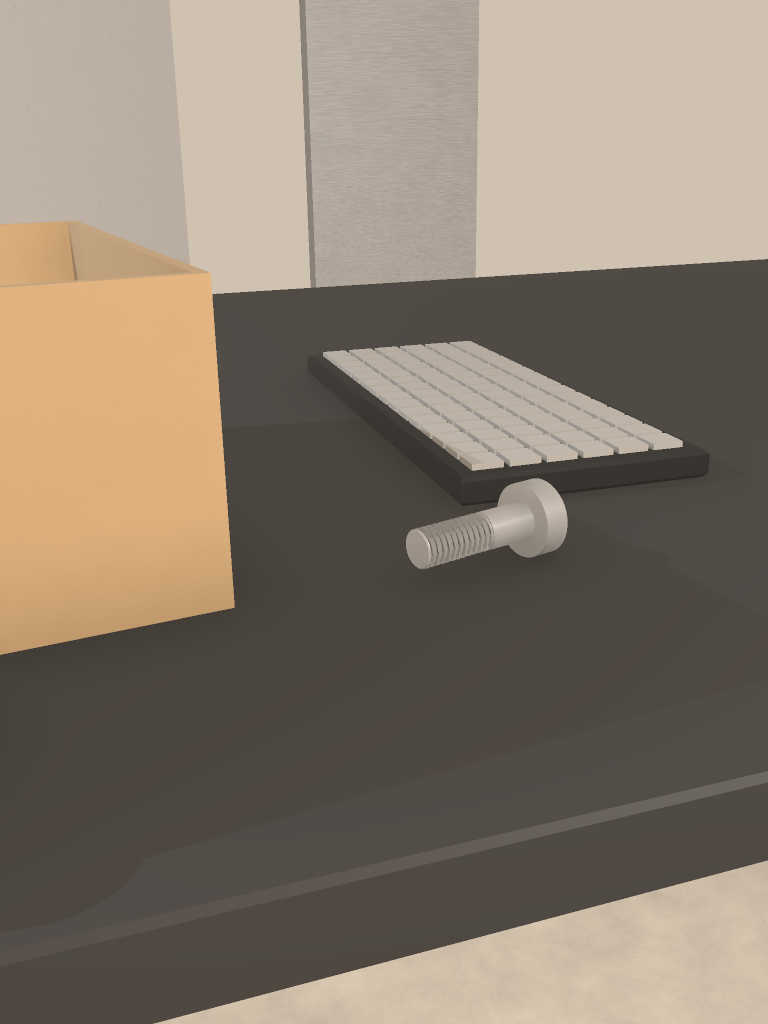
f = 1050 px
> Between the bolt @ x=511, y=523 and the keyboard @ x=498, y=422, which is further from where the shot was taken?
the keyboard
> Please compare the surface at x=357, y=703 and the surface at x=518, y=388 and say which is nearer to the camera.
the surface at x=357, y=703
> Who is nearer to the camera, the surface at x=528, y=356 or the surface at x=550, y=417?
the surface at x=550, y=417
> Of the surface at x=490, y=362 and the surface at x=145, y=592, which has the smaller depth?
the surface at x=145, y=592
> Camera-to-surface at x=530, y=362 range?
about 773mm
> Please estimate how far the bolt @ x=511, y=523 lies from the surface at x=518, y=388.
about 236mm
